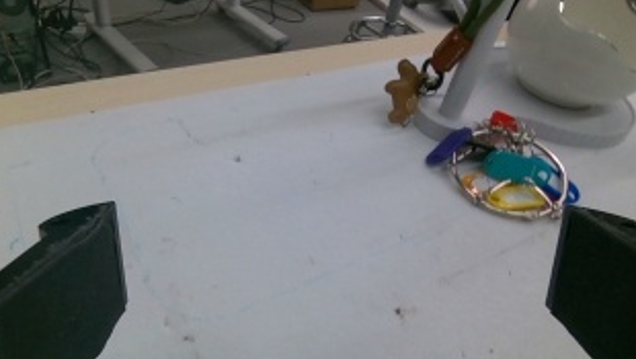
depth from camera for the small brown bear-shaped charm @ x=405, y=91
38.6 cm
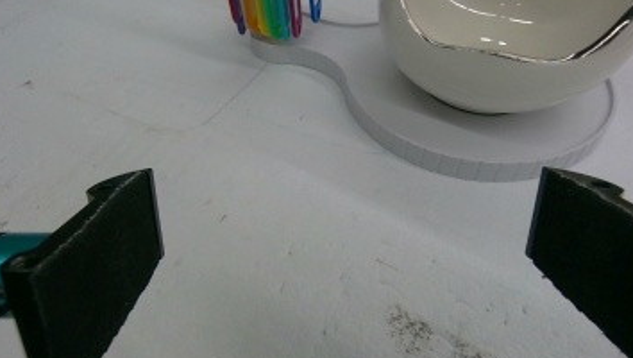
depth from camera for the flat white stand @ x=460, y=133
22.5 cm
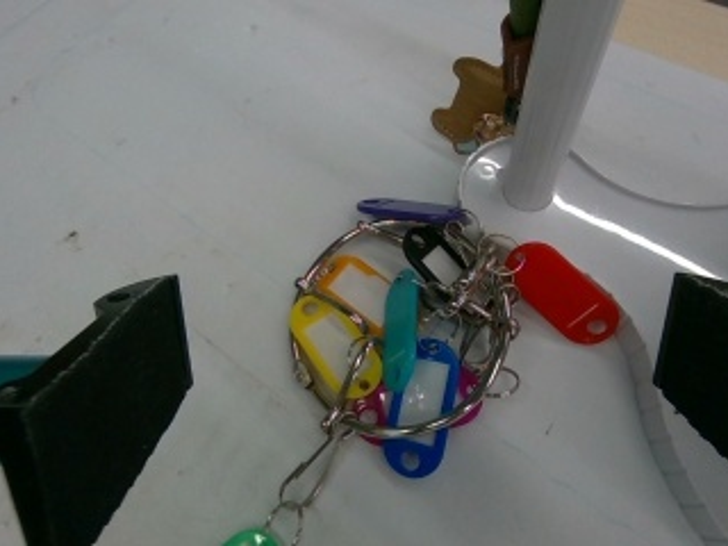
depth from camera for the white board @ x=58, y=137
26.8 cm
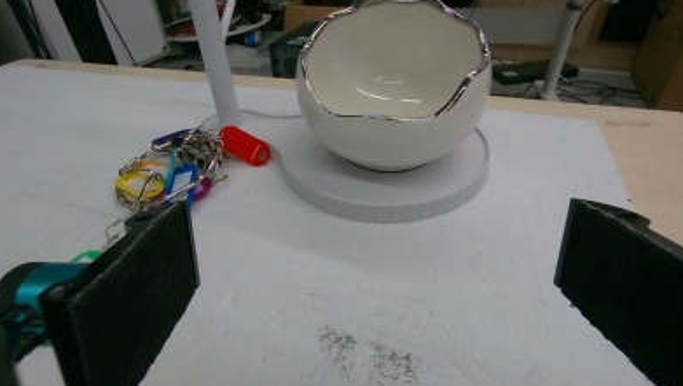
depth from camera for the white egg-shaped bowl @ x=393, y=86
31.5 cm
